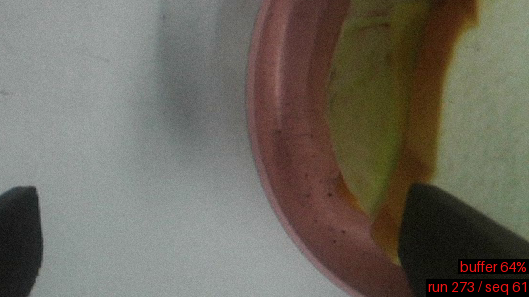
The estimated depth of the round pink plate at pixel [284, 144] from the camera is 21.3 centimeters.
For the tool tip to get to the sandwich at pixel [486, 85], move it 9.3 centimeters right, 1.5 centimeters up and 5.5 centimeters forward.
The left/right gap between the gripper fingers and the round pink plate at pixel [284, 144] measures 3.0 centimeters right.
